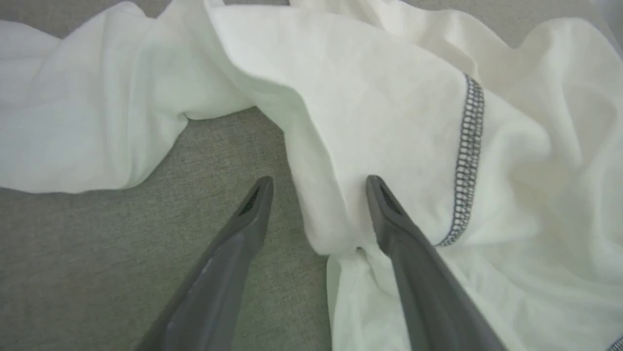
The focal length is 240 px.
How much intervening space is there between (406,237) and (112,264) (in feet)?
0.424

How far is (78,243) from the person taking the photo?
0.106 metres

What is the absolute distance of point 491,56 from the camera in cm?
15.4

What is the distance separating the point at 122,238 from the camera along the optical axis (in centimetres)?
11.1

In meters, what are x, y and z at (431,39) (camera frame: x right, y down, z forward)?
(0.082, -0.086, 0.159)

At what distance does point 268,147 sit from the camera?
136 millimetres

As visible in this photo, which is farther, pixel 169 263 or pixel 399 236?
pixel 169 263

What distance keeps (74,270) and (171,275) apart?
0.042 metres

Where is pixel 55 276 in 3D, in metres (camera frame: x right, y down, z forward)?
(-0.115, 0.050, 0.101)

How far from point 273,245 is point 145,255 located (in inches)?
2.40

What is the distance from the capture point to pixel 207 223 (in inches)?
4.76

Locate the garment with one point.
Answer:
(389, 111)

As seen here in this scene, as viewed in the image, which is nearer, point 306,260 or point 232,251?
point 232,251

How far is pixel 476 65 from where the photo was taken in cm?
15.8

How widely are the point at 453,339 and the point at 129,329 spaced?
0.132 meters

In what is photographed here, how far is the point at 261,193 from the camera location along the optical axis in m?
0.098

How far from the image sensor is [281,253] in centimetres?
12.7
